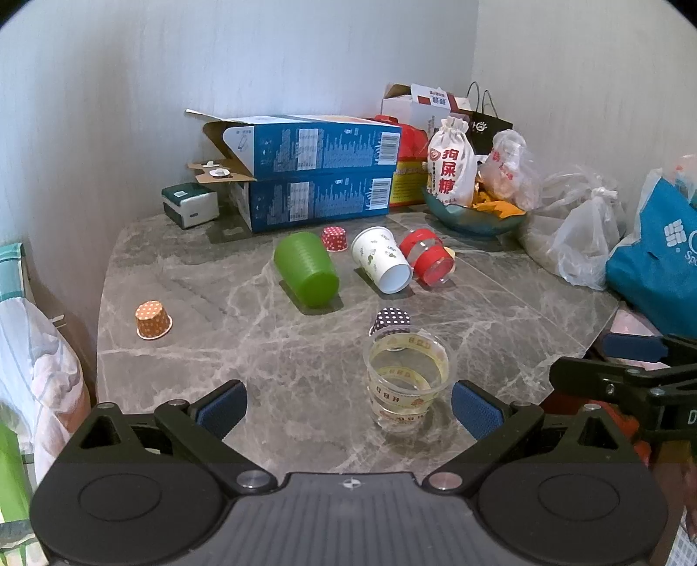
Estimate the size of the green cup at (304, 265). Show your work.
True size ≈ 10.3 cm
Endpoints: (288, 235), (326, 304)
Size in pixels = √((326 - 288)² + (304 - 235)²) = 79 px
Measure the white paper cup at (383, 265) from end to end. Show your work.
True size ≈ 10.0 cm
Endpoints: (363, 230), (398, 291)
Size in pixels = √((398 - 363)² + (291 - 230)²) = 70 px
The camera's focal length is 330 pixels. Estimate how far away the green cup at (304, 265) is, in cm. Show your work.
Distance from the camera = focal length × true size / size in pixels = 330 × 10.3 / 79 = 43.0 cm
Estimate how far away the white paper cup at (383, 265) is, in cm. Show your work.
Distance from the camera = focal length × true size / size in pixels = 330 × 10.0 / 70 = 47.1 cm
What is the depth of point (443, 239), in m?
0.62
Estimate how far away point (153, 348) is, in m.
0.33
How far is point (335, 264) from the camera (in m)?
0.50
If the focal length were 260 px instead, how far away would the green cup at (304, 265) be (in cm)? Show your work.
Distance from the camera = focal length × true size / size in pixels = 260 × 10.3 / 79 = 33.9 cm
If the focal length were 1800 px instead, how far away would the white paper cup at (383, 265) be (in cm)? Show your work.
Distance from the camera = focal length × true size / size in pixels = 1800 × 10.0 / 70 = 257.1 cm
